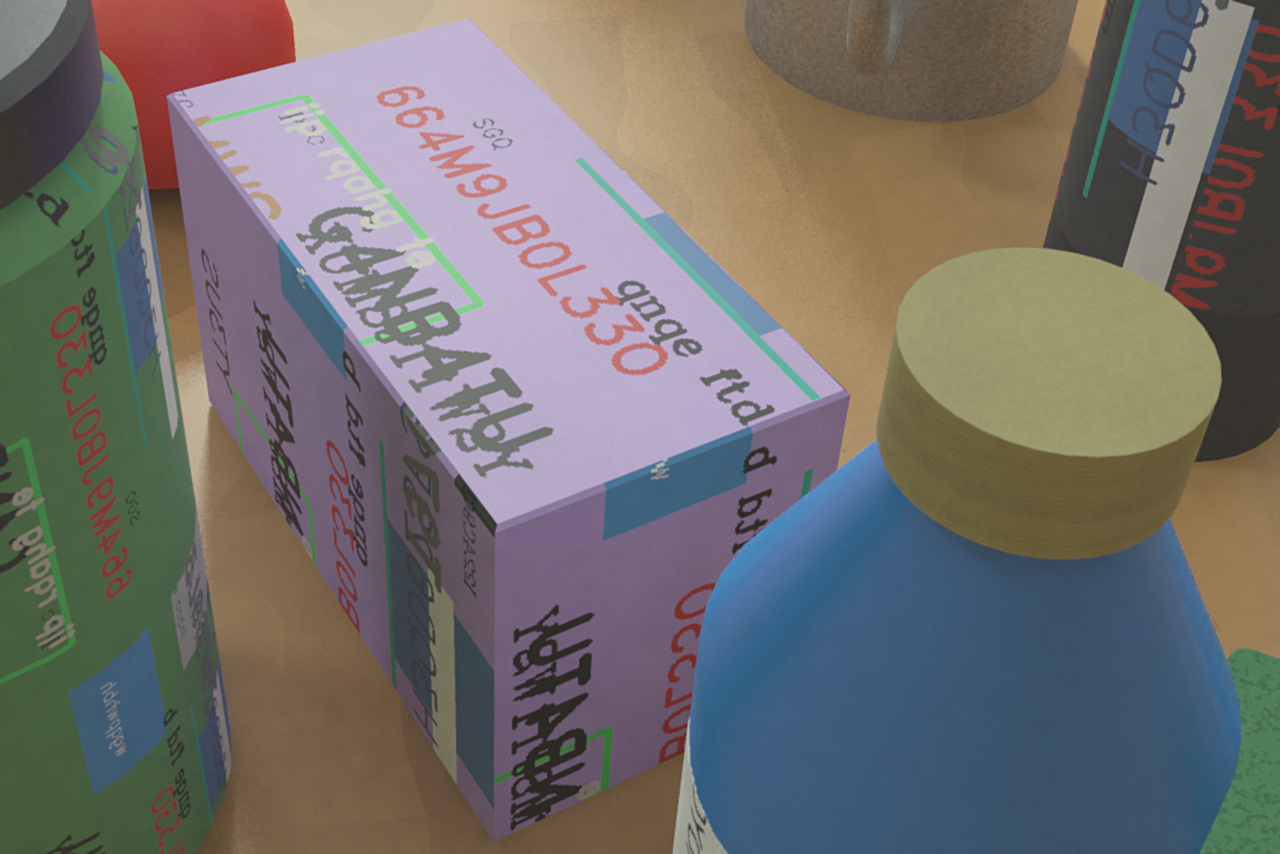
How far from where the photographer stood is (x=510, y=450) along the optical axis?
0.265m

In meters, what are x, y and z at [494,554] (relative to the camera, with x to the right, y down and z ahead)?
(-0.021, 0.018, 0.257)

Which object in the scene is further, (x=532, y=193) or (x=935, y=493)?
(x=532, y=193)

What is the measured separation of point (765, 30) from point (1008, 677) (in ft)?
1.118

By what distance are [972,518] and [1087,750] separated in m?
0.028

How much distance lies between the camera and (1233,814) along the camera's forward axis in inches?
10.80

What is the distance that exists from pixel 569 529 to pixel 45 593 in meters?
0.073

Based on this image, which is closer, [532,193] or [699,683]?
[699,683]

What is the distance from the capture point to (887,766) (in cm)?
17.8

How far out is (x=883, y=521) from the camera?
0.177 metres

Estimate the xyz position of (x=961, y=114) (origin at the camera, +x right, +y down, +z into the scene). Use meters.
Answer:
(0.084, -0.082, 0.476)

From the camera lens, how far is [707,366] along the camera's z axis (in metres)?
0.282

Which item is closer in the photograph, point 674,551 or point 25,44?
point 25,44

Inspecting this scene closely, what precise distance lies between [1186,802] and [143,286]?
0.455 ft

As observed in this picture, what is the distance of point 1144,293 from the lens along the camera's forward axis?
17.5 cm

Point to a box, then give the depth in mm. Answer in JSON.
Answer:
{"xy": [489, 399], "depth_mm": 273}

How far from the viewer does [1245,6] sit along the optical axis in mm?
316

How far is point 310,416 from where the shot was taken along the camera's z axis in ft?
1.039
